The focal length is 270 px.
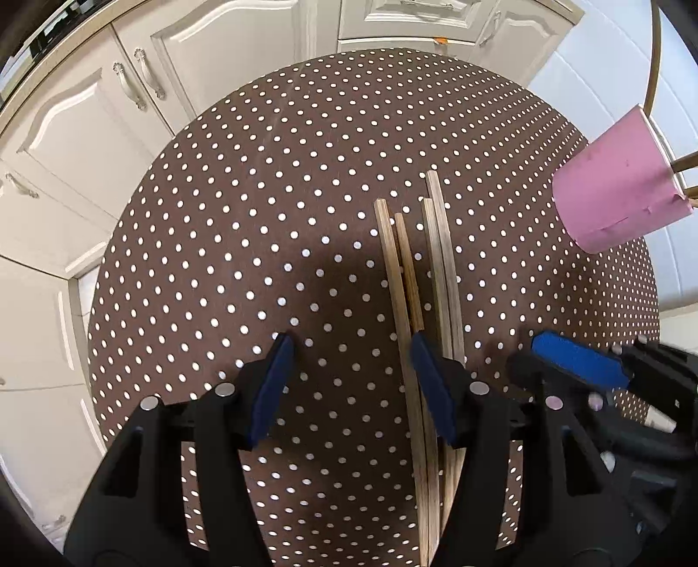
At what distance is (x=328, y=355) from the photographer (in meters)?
0.125

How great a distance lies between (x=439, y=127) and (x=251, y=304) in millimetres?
165

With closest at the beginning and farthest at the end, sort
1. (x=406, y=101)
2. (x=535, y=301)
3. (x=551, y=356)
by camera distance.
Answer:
(x=551, y=356) < (x=535, y=301) < (x=406, y=101)

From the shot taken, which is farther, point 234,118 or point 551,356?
point 234,118

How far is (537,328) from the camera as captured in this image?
5.40 inches

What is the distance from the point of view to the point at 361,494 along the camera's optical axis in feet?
0.355

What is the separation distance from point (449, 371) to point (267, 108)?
18.5 centimetres

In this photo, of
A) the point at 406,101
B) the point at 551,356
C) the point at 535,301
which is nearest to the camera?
the point at 551,356

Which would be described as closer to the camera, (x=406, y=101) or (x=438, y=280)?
(x=438, y=280)

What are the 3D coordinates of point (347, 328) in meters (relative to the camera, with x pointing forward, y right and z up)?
(0.129, -0.001, -0.029)

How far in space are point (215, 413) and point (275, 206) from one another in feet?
0.351

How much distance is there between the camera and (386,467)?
0.372ft

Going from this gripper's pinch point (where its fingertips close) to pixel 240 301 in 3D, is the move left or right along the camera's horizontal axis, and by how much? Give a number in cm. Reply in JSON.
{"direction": "left", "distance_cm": 5.4}

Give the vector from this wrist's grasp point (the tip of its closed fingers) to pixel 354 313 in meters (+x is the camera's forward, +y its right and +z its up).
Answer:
(0.000, 0.003, 0.013)

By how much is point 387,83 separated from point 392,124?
0.155 feet

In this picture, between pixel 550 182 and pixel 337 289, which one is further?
pixel 550 182

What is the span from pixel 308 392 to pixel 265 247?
76 mm

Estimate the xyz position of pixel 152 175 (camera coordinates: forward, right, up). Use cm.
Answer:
(13.7, -13.2, 6.3)

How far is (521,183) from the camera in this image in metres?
0.160

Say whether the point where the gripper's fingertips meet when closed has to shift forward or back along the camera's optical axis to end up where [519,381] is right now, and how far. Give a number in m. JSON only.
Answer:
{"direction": "back", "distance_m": 0.036}

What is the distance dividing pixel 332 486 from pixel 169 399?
0.100 m

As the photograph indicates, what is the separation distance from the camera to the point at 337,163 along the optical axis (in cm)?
14.8

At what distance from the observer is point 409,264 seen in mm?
137

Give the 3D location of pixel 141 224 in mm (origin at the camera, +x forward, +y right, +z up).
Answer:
(130, -130, 28)

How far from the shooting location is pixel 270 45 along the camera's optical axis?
371mm

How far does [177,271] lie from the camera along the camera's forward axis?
0.415 ft

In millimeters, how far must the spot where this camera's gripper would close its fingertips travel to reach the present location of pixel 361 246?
47
